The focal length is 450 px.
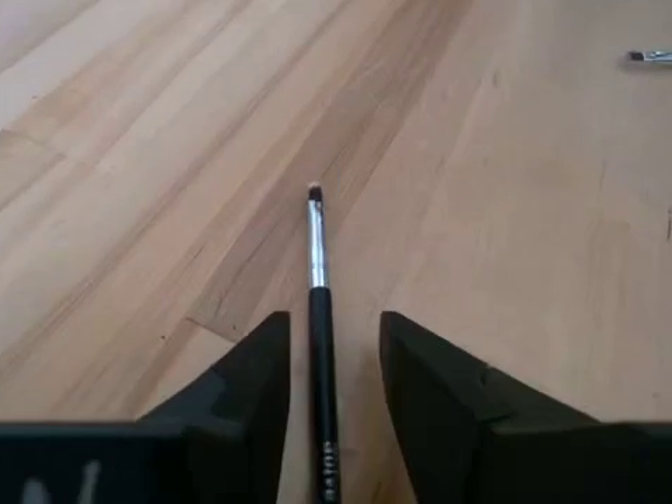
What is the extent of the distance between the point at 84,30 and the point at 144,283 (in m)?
0.124

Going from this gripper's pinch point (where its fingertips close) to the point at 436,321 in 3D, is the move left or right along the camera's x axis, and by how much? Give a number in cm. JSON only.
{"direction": "right", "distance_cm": 2.6}

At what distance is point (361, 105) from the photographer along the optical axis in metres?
0.169

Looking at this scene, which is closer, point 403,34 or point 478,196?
point 478,196

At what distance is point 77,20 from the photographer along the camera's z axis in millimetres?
178

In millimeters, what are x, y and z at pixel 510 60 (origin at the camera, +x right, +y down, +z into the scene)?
(72, -79, 195)

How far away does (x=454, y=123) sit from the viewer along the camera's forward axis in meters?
0.169

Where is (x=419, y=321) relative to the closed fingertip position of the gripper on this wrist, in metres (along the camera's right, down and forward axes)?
(0.022, -0.001, 0.014)

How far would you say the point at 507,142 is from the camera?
0.167 m

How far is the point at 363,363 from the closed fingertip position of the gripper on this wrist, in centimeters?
1.2

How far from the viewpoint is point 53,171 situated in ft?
0.442

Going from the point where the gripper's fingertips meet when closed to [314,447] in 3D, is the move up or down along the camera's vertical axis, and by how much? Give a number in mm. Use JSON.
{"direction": "down", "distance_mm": 24}

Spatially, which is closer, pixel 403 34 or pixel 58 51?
pixel 58 51

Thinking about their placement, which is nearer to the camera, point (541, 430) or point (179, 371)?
point (541, 430)

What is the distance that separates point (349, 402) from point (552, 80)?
6.19 inches

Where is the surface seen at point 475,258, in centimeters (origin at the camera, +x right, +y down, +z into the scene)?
(4.1, 0.2, 13.7)

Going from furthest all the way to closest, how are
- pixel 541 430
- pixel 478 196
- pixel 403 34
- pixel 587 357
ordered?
pixel 403 34
pixel 478 196
pixel 587 357
pixel 541 430

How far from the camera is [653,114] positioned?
0.611 ft

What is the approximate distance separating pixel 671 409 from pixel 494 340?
4.5 cm

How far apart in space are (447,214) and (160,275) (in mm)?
88

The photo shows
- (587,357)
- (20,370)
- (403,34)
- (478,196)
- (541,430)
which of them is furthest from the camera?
(403,34)

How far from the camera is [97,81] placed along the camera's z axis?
0.159 meters

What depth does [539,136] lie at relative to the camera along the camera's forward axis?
0.562 ft

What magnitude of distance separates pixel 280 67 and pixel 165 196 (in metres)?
0.074

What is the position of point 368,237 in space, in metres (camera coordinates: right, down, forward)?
(0.009, -0.004, 0.137)

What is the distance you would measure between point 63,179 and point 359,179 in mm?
93

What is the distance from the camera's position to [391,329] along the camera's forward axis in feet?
0.312
